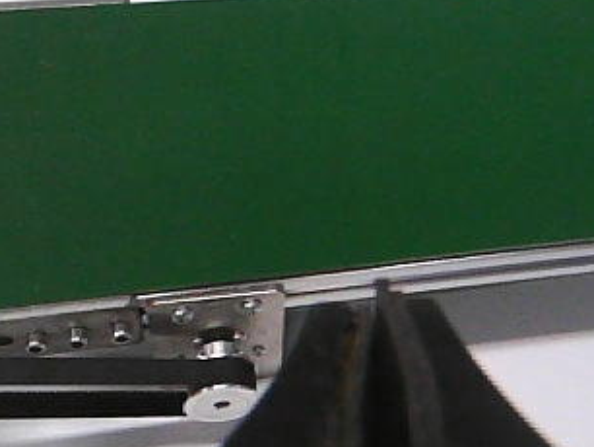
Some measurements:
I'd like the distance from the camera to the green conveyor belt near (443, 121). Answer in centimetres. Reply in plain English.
The range from the camera to the green conveyor belt near (443, 121) is 39.3cm.
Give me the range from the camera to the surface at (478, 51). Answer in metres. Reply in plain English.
The surface at (478, 51) sits 0.416m from the camera.
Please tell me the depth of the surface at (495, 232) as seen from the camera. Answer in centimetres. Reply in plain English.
The estimated depth of the surface at (495, 232) from the camera is 36.1cm.
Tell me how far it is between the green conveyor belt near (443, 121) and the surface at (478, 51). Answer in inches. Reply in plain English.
A string stretched from the green conveyor belt near (443, 121) to the surface at (478, 51) would measure 1.8in.
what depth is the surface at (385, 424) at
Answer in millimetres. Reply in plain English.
Relative to the camera, the surface at (385, 424) sits at a depth of 103mm.
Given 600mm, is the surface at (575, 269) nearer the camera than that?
yes
